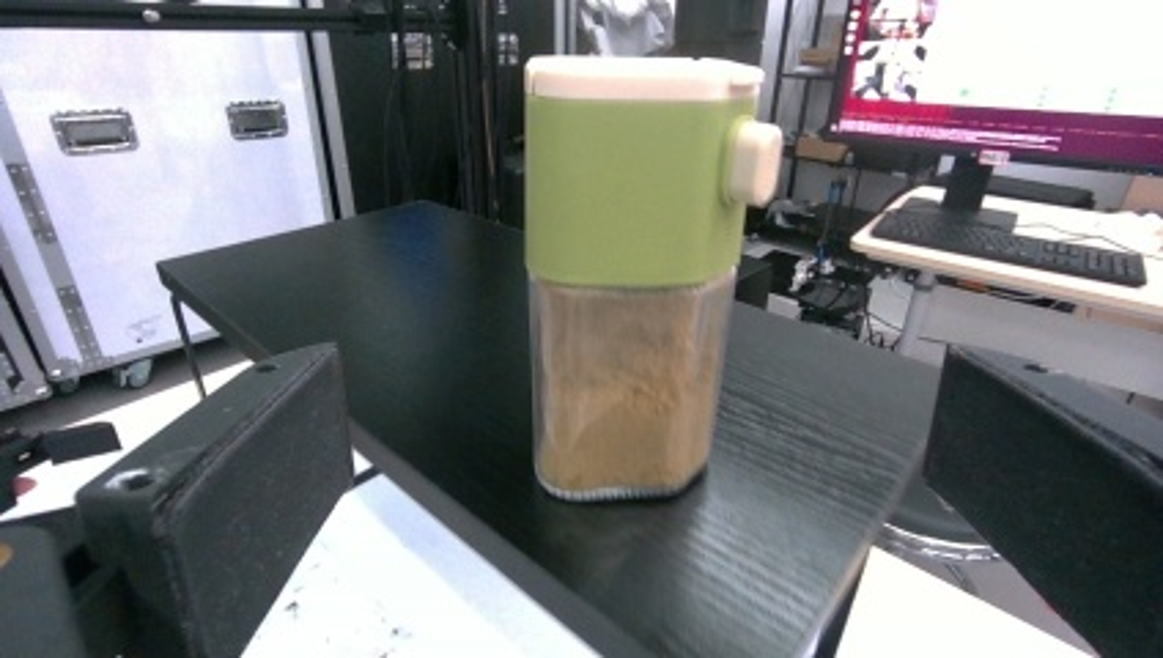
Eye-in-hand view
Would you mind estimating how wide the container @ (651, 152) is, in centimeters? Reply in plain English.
The physical width of the container @ (651, 152) comes out to 5.6 centimeters.
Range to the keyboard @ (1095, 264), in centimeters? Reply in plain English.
The z-distance from the camera to the keyboard @ (1095, 264) is 103.1 centimeters.
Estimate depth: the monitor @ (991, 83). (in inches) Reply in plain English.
From where the picture was taken, the monitor @ (991, 83) is about 44.8 inches away.
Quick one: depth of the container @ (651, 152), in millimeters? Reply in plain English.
The container @ (651, 152) has a depth from the camera of 138 millimeters.
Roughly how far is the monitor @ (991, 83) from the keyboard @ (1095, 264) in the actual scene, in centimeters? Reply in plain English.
The distance separating the monitor @ (991, 83) and the keyboard @ (1095, 264) is roughly 39.1 centimeters.
